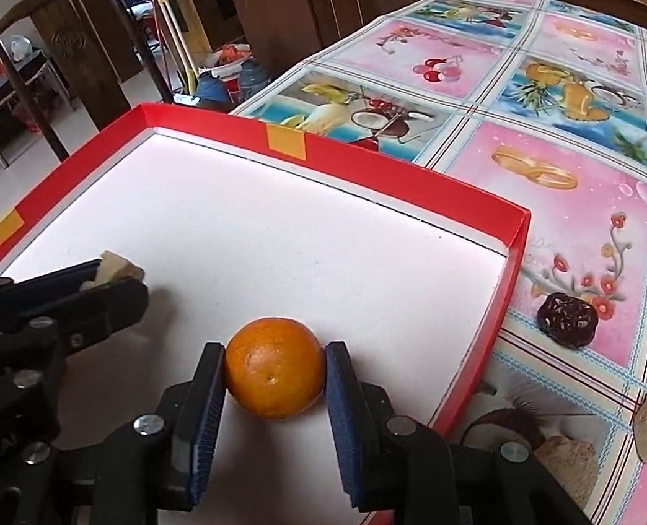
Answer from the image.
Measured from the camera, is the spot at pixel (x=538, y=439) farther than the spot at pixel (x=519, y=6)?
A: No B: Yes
A
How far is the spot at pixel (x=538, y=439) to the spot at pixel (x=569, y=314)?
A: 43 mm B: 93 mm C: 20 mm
A
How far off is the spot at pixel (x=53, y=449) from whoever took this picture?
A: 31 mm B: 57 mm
B
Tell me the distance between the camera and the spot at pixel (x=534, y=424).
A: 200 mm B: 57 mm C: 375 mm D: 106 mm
D
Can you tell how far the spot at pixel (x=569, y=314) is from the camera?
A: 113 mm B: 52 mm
A
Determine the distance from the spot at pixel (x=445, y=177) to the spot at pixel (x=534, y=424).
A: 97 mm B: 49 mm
A
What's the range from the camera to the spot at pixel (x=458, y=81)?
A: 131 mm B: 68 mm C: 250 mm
C
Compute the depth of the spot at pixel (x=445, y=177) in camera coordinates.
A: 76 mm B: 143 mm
B
